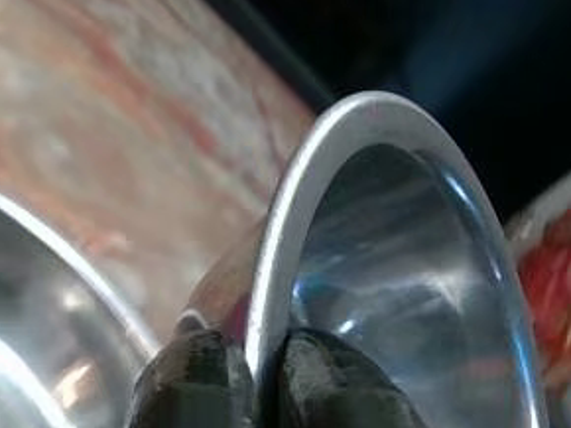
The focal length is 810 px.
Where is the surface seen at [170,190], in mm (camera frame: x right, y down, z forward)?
(-69, -14, 477)

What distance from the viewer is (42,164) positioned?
0.381 meters

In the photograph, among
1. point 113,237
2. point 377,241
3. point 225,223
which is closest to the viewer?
point 377,241

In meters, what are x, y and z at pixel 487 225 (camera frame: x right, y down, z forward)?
(0.045, 0.003, 0.184)

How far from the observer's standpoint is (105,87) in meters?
0.509

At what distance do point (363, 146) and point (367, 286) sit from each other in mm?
53

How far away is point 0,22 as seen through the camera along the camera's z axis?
45.7 centimetres

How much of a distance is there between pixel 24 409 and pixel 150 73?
15.71 inches

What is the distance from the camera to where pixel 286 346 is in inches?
3.71

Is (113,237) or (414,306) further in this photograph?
(113,237)

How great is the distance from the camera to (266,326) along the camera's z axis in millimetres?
93

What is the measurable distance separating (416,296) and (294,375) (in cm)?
10.4

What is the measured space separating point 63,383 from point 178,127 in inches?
13.30

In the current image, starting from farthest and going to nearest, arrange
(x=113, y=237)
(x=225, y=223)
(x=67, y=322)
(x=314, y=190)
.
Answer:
(x=225, y=223) > (x=113, y=237) > (x=67, y=322) > (x=314, y=190)

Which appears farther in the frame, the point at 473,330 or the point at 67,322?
the point at 67,322

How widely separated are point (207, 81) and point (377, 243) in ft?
1.766

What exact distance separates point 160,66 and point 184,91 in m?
0.027

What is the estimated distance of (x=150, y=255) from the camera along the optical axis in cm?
40.1

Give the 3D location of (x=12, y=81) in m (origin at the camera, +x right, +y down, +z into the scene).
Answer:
(-0.144, -0.070, 0.417)

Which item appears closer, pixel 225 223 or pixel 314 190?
pixel 314 190

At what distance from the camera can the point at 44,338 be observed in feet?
0.807

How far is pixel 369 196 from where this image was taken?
0.164 metres

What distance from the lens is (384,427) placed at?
70mm
